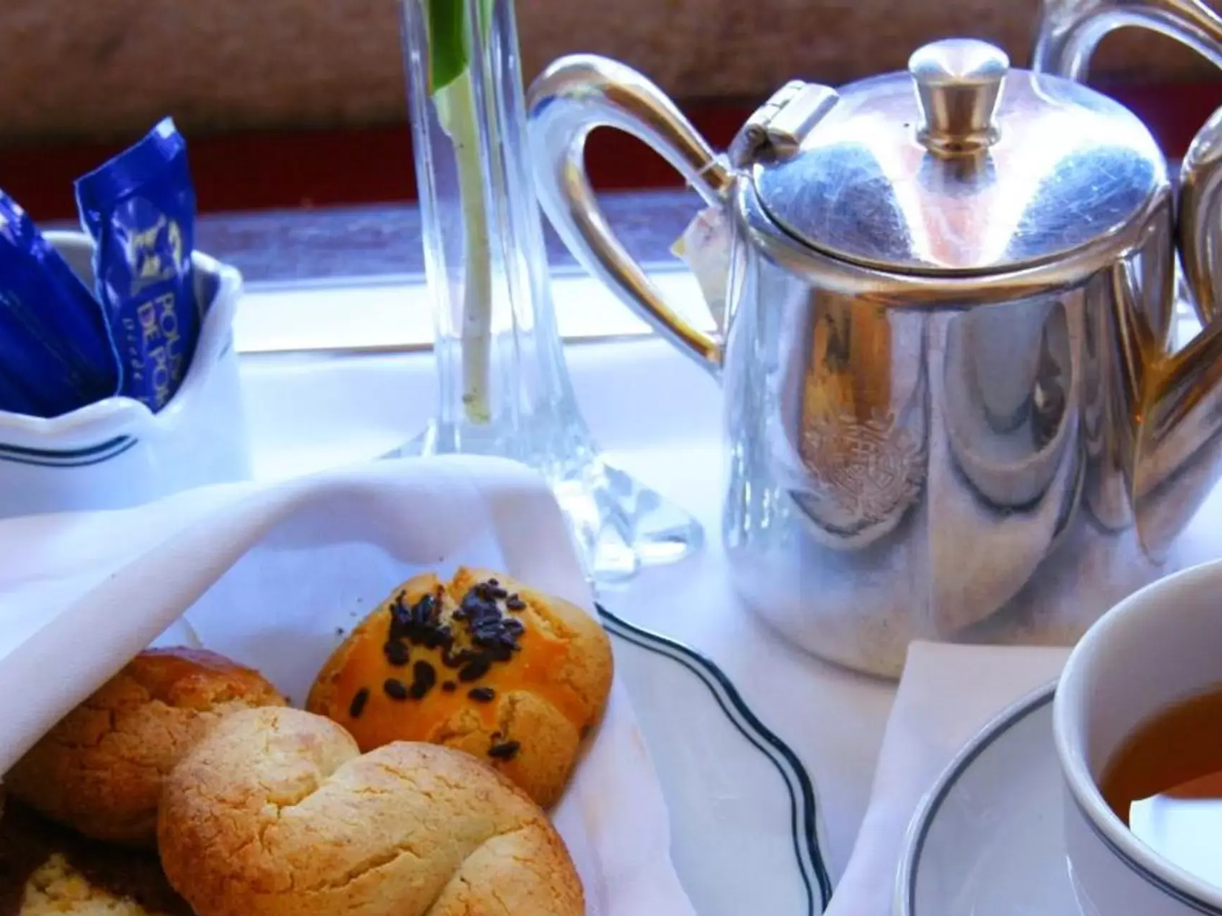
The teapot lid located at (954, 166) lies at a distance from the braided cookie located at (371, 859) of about 0.177 m.
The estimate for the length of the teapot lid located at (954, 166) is 0.080 m.
